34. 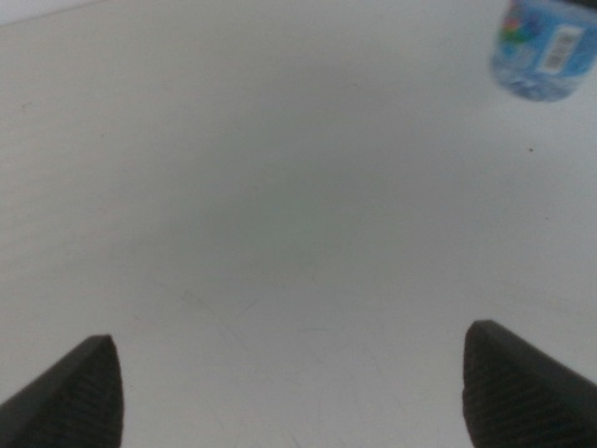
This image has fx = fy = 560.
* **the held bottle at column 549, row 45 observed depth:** 369 millimetres
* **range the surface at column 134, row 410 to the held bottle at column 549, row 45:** 341 millimetres
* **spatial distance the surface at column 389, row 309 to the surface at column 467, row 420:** 246 millimetres
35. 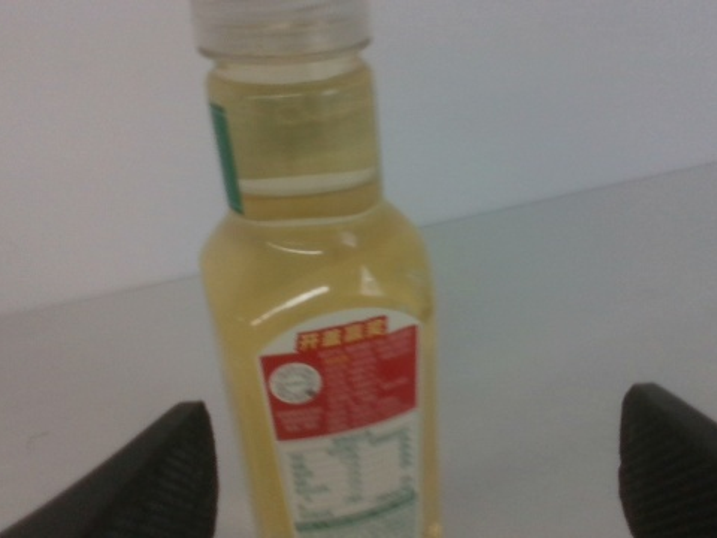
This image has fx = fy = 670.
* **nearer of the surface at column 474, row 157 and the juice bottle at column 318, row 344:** the juice bottle at column 318, row 344
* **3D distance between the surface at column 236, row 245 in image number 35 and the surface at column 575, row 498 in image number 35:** 176 millimetres
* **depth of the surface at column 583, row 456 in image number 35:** 287 millimetres
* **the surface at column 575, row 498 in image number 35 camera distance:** 268 millimetres
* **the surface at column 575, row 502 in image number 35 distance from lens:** 266 millimetres
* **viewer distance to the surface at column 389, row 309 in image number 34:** 363 millimetres
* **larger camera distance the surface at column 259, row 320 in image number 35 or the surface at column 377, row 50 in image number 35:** the surface at column 377, row 50 in image number 35
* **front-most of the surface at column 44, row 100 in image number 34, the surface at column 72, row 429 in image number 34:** the surface at column 72, row 429 in image number 34
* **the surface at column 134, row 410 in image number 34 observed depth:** 320 millimetres
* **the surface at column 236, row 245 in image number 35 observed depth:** 187 millimetres
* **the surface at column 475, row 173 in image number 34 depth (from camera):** 436 millimetres
